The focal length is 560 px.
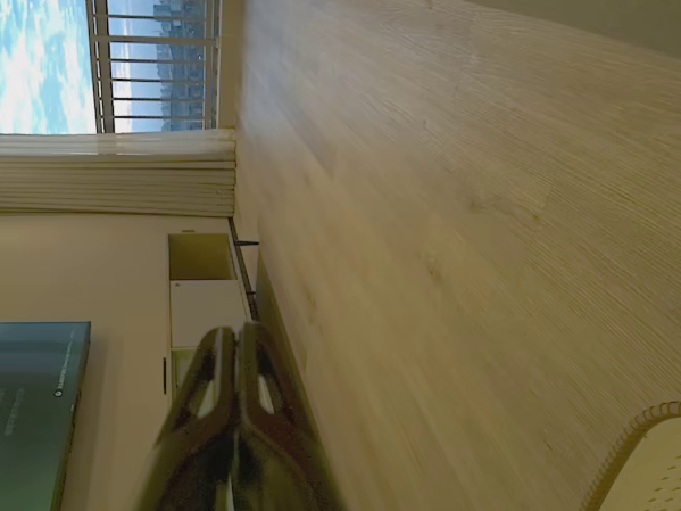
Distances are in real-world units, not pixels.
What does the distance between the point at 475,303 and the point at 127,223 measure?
9.919 feet

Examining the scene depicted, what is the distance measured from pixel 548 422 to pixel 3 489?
1644 millimetres

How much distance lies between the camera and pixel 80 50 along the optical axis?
10.880ft

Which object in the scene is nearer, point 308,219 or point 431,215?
point 431,215

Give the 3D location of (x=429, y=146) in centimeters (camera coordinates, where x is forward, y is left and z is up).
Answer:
(108.7, -15.9, 20.0)

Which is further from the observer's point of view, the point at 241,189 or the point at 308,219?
the point at 241,189

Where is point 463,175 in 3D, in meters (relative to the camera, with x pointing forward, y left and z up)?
(0.977, -0.196, 0.129)

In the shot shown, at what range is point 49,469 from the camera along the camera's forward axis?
5.654ft

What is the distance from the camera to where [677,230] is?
23.75 inches

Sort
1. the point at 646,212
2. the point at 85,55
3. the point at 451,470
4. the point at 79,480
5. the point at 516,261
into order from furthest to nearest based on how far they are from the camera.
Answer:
the point at 85,55 → the point at 79,480 → the point at 451,470 → the point at 516,261 → the point at 646,212

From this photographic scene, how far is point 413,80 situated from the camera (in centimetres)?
114.6

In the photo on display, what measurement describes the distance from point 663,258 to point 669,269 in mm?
12

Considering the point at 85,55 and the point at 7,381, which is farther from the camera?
the point at 85,55

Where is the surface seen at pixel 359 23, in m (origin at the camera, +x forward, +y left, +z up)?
(1.418, -0.046, 0.570)

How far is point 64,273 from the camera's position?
289.5 centimetres

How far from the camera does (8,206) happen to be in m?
3.446

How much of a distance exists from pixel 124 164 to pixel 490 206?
10.230ft

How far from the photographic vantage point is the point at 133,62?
11.400 feet

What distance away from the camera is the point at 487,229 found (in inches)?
36.00

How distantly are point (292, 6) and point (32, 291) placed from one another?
1.912m

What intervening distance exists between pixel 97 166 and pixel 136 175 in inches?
10.40

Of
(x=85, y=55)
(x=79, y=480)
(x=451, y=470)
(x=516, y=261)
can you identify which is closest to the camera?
(x=516, y=261)

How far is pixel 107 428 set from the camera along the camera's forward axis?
2.010m
